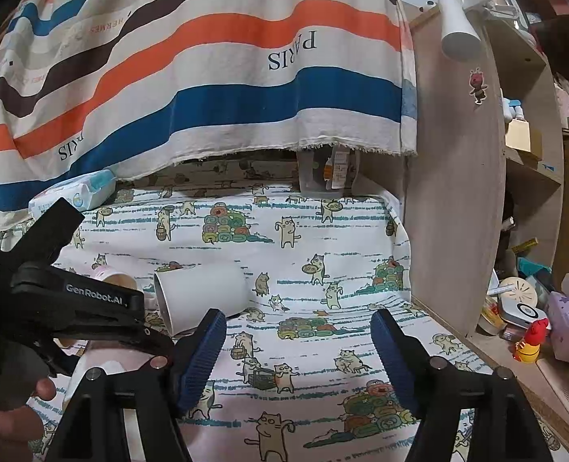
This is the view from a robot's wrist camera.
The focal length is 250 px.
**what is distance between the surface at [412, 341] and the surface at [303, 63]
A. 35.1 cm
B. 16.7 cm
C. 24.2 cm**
A.

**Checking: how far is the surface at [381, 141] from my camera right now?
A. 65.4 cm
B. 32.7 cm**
B.

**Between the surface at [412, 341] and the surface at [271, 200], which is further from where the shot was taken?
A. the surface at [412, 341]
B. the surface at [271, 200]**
B.

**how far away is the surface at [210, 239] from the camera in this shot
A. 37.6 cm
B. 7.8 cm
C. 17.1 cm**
A.

